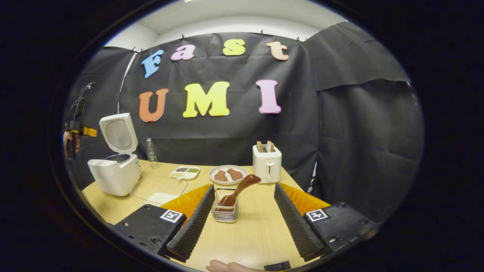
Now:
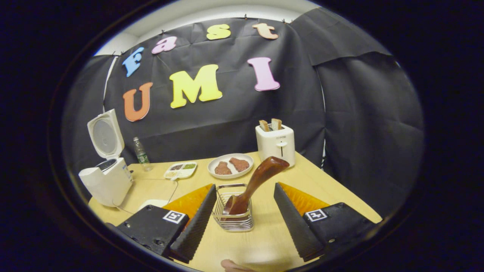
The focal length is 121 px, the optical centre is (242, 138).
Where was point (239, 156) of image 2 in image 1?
[236, 168]
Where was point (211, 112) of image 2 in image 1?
[217, 126]
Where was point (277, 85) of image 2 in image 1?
[279, 109]
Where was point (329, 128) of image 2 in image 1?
[321, 152]
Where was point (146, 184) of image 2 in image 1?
[154, 180]
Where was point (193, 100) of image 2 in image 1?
[203, 113]
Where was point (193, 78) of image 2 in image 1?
[205, 92]
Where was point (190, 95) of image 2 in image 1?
[201, 108]
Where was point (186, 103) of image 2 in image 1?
[196, 115]
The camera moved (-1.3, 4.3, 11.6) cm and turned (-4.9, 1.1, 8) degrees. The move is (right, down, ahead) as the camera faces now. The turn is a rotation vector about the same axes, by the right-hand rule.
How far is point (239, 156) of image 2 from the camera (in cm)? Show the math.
In image 1: (236, 168)
Lens distortion: too large to triangulate
Estimated depth ≈ 60.1 cm
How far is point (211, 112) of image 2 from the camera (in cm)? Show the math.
In image 1: (217, 126)
Lens distortion: small
With the camera's turn undone = (217, 126) rotated by (4.9, -1.1, -8) degrees = (212, 119)
Parallax in y = 119 − 112 = 7 px, too small to triangulate
Estimated depth ≈ 71.7 cm
